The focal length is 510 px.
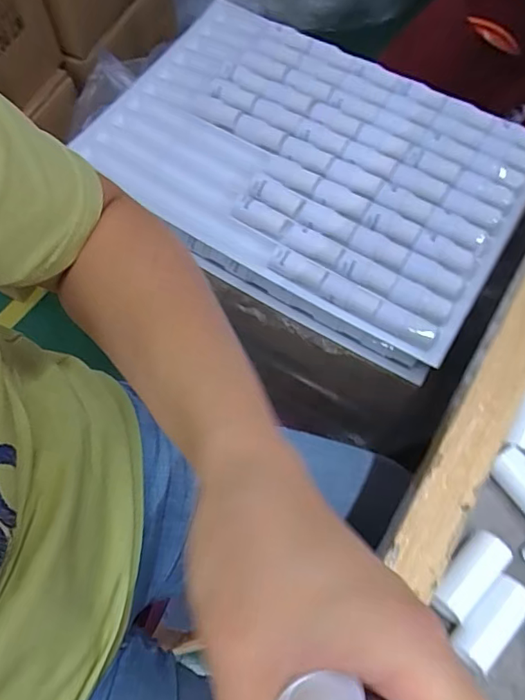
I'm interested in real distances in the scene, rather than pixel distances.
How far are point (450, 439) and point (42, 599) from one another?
0.246 meters

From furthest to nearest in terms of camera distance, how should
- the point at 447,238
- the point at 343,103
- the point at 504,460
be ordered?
the point at 343,103 > the point at 447,238 > the point at 504,460

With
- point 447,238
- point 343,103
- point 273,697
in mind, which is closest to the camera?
point 273,697

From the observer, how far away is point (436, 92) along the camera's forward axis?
0.585 metres

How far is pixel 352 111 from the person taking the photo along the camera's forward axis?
1.879 ft

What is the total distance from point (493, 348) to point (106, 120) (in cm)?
48.9

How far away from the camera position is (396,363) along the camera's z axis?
20.98 inches

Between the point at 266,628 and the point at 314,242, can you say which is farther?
the point at 314,242

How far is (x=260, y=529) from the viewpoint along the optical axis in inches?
6.11

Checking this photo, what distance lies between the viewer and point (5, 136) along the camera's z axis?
0.750 ft

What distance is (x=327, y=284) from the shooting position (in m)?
0.505

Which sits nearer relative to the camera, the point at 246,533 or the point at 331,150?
the point at 246,533

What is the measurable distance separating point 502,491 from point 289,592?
0.202 m

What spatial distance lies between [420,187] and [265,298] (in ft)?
0.631

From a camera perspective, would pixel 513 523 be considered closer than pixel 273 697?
No

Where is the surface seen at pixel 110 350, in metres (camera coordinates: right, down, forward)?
(-0.084, 0.001, 0.277)

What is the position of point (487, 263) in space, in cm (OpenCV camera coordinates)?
(22.2, -8.5, 52.1)

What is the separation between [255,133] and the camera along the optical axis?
0.562 meters

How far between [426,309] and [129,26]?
857 millimetres

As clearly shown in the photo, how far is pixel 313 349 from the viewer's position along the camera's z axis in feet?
1.875

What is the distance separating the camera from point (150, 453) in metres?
0.411

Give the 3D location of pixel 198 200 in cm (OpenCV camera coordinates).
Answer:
(-6.9, -15.9, 54.4)

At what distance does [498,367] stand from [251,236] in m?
0.296
